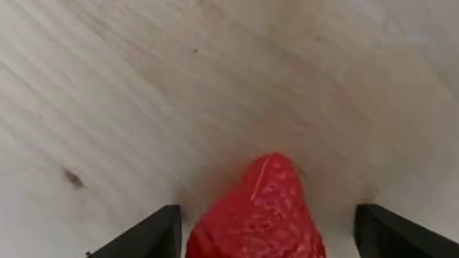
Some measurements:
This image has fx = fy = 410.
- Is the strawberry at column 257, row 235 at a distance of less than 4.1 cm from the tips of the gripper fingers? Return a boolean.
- True
